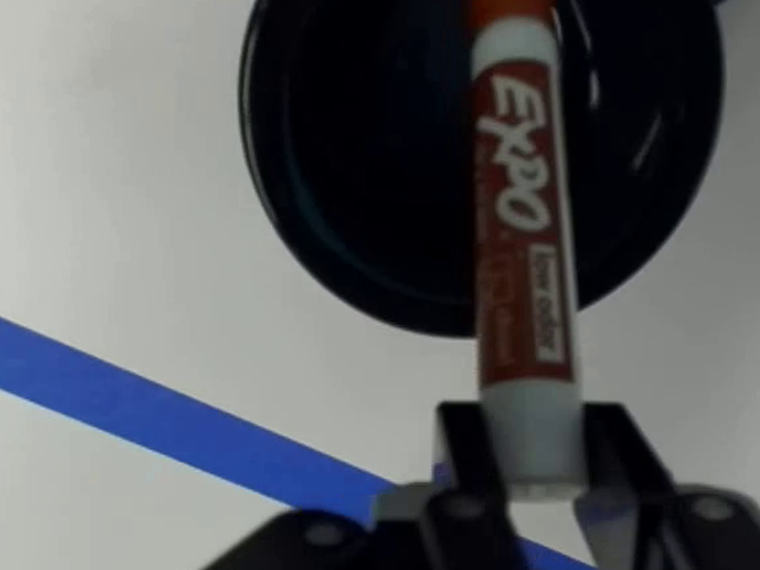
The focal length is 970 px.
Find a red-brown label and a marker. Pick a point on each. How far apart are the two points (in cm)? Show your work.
Red-brown label: at (524, 334), depth ≈ 16.8 cm
Marker: at (524, 239), depth ≈ 17.5 cm
Difference across the image ≈ 1.7 cm
Depth difference = 17.5 − 16.8 = 0.7 cm
Total distance = √(difference across the image² + depth difference²) = √(1.7² + 0.7²) = 1.8 cm
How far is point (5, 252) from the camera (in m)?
0.29
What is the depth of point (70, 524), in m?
0.33
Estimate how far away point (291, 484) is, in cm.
33.6
